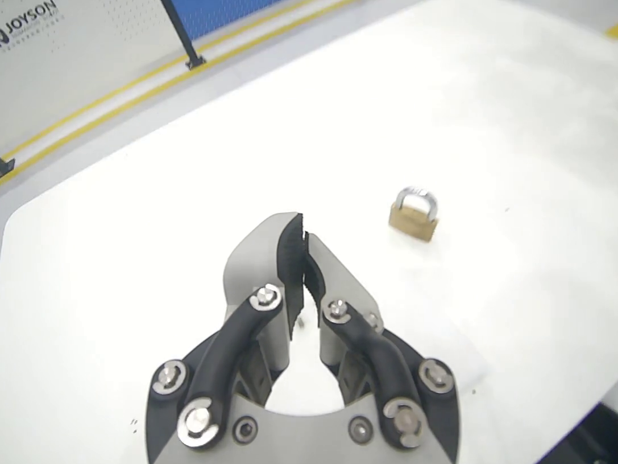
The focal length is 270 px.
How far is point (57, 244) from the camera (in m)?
0.356
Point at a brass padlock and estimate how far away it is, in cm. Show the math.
Location: (419, 224)
Edge pixels: (394, 202), (437, 221)
Span in pixels = √((437 - 394)² + (221 - 202)²) = 47 px
Physical span ≈ 4.2 cm
Distance from the camera = focal length · physical span / span in pixels = 270 · 4.2 / 47 = 24.1 cm
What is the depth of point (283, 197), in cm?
33.0
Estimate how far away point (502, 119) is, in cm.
33.7
